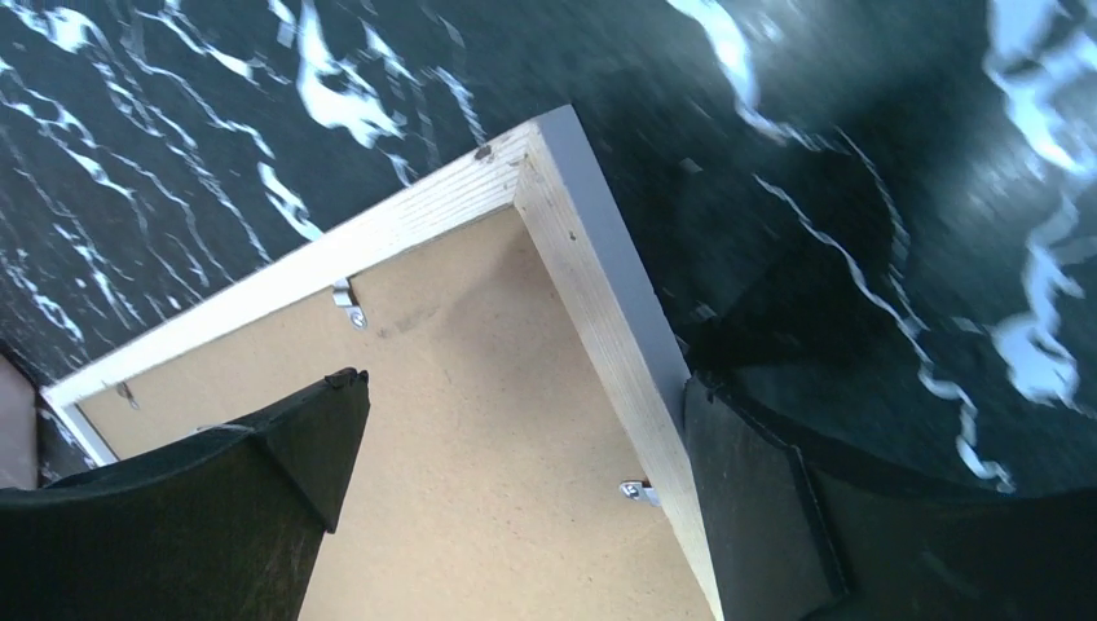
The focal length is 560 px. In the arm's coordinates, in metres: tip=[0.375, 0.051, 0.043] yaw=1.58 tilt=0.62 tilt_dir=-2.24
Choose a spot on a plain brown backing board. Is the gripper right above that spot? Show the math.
Plain brown backing board: at (493, 531)
Spot straight below the gripper: (563, 339)
Gap right in the picture ≈ -0.031 m
Gap up in the picture ≈ -0.100 m
Picture right, in the arm's axes = (cos(yaw), sin(yaw)) = (cos(1.58), sin(1.58)) = (-0.009, 1.000)
Picture up, in the arm's axes = (-sin(yaw), cos(yaw)) = (-1.000, -0.009)
Move = gap right · picture right + gap up · picture up = -0.031 · (-0.009, 1.000) + (-0.100) · (-1.000, -0.009) = (0.100, -0.030) m
Goal = tip + move = (0.375, 0.051) + (0.100, -0.030) = (0.475, 0.021) m
Distance to move = √(0.100² + (-0.030)²) = 0.104 m
Lined up (within 0.02 m)? 0.104 ≥ 0.02, so no
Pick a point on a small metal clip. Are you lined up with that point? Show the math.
Small metal clip: at (344, 294)
Spot straight below the gripper: (563, 339)
Gap right in the picture ≈ -0.090 m
Gap up in the picture ≈ -0.004 m
Picture right, in the arm's axes = (cos(yaw), sin(yaw)) = (cos(1.58), sin(1.58)) = (-0.009, 1.000)
Picture up, in the arm's axes = (-sin(yaw), cos(yaw)) = (-1.000, -0.009)
Move = gap right · picture right + gap up · picture up = -0.090 · (-0.009, 1.000) + (-0.004) · (-1.000, -0.009) = (0.005, -0.090) m
Goal = tip + move = (0.375, 0.051) + (0.005, -0.090) = (0.380, -0.039) m
Distance to move = √(0.005² + (-0.090)²) = 0.090 m
Lined up (within 0.02 m)? 0.090 ≥ 0.02, so no
